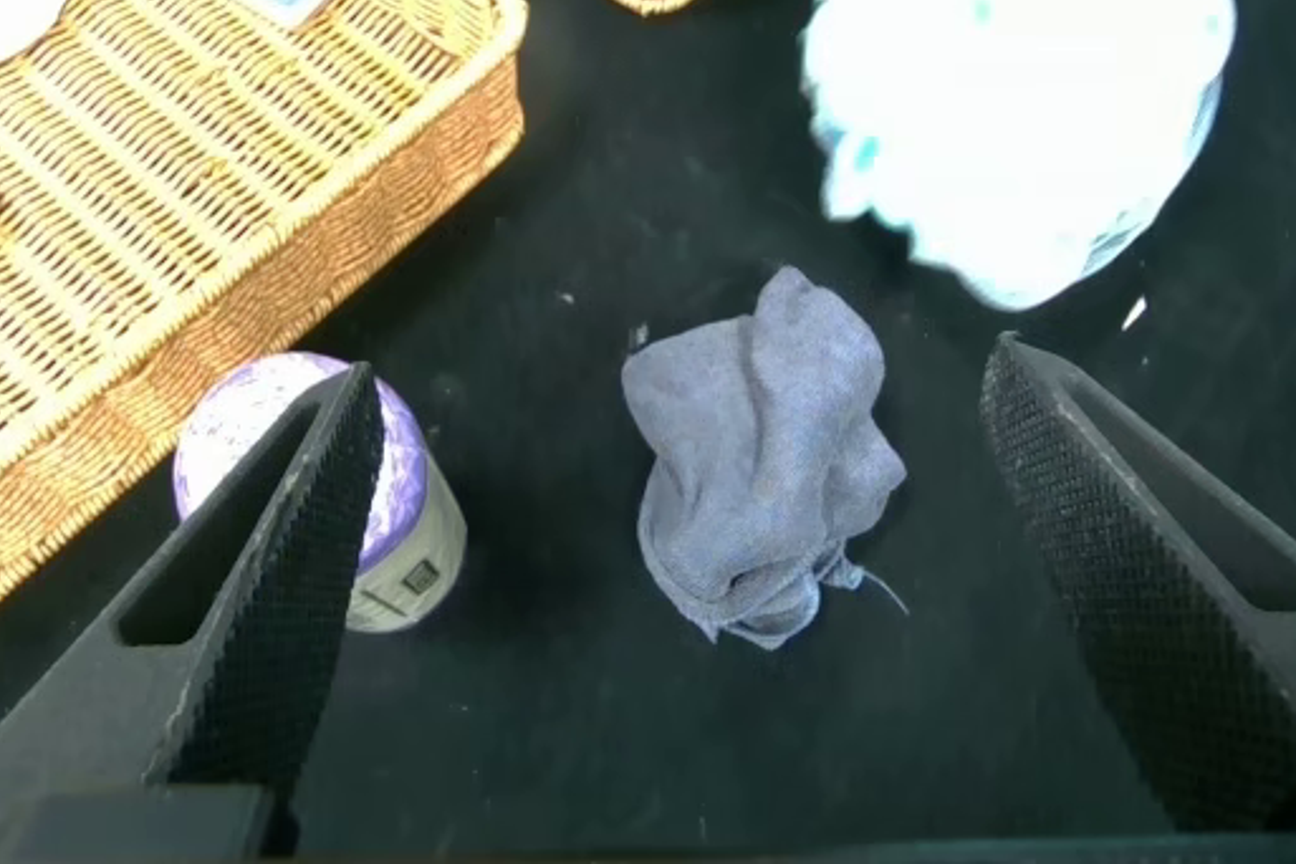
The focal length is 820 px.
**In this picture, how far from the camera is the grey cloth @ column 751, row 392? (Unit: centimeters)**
28.6 cm

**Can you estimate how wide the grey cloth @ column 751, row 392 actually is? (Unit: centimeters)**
8.7 cm

